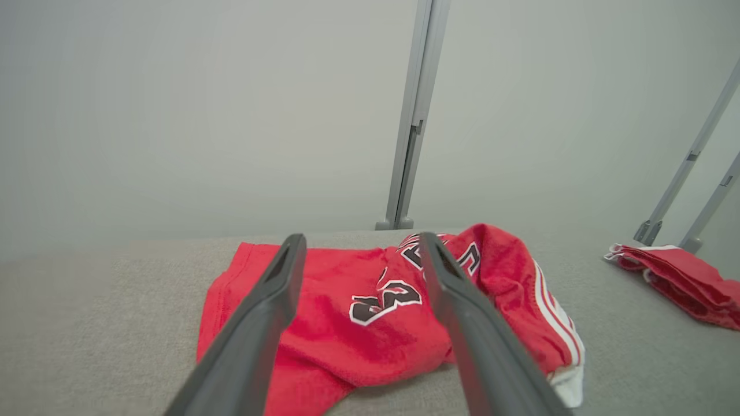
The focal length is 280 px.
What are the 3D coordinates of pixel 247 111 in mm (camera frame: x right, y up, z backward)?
(-249, 186, -584)

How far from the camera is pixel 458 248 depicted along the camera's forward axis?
243 mm

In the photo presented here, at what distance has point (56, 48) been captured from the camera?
45.9 cm

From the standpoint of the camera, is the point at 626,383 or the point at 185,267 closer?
the point at 626,383

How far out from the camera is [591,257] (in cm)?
44.9

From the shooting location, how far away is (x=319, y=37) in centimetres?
55.9

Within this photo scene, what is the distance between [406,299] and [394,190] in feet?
1.740

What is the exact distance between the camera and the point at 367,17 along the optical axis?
1.848 feet

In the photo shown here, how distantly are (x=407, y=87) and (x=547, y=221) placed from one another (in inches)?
25.59

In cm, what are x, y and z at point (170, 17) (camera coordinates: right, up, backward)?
(-35.0, 32.6, -48.6)

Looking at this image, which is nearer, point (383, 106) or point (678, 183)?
point (383, 106)

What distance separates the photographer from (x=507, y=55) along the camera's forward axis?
0.665 metres

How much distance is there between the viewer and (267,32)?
0.533 m

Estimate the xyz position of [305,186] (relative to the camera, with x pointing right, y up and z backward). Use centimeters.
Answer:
(-15.1, 3.8, -68.6)

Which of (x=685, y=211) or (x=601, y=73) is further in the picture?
(x=685, y=211)

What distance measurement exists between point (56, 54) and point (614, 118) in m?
1.302

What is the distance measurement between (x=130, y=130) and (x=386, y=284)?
0.599m

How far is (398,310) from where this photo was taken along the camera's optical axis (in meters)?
0.220

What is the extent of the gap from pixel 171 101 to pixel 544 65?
0.837m

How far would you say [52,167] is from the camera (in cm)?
53.6

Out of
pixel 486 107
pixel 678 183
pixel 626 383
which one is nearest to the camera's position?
pixel 626 383

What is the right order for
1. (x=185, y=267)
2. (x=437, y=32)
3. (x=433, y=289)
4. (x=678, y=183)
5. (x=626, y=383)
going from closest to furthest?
(x=433, y=289), (x=626, y=383), (x=185, y=267), (x=437, y=32), (x=678, y=183)

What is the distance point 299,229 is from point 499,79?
2.011ft
